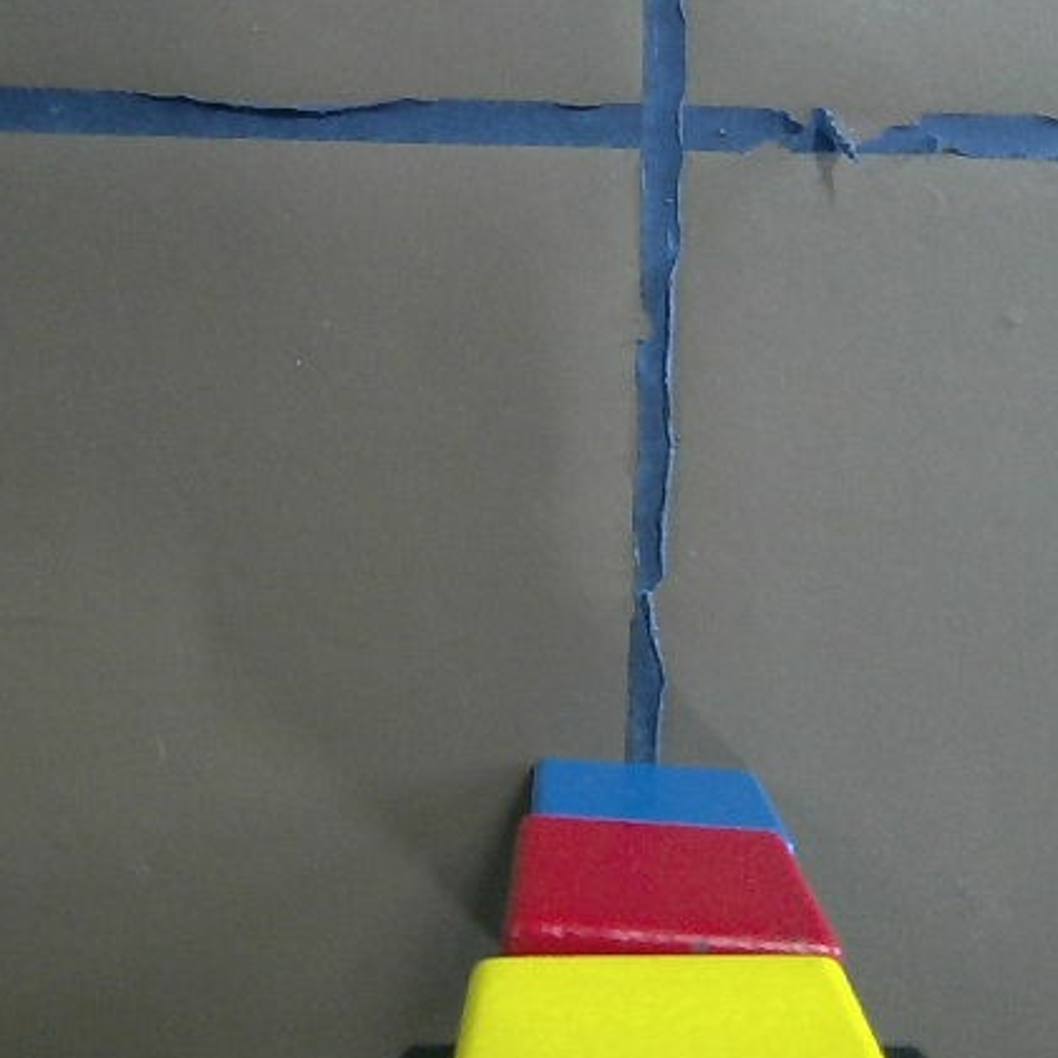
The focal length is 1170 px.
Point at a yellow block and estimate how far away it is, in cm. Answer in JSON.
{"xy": [711, 1013], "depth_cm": 15.6}
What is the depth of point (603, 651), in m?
0.268
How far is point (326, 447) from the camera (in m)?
0.265
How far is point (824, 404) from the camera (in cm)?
26.7
